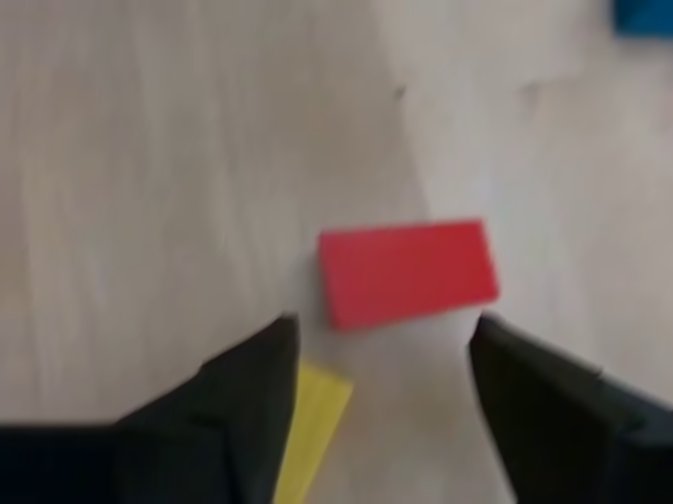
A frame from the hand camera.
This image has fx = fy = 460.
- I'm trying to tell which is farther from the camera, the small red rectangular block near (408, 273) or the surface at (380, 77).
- the surface at (380, 77)
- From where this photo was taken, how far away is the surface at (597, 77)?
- 0.174 meters
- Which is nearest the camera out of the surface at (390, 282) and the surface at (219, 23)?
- the surface at (390, 282)
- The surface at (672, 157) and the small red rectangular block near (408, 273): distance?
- 0.116 meters
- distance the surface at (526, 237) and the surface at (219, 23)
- 0.141 meters
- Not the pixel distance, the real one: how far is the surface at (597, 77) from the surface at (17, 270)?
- 0.225 meters
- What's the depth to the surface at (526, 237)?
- 0.162 meters
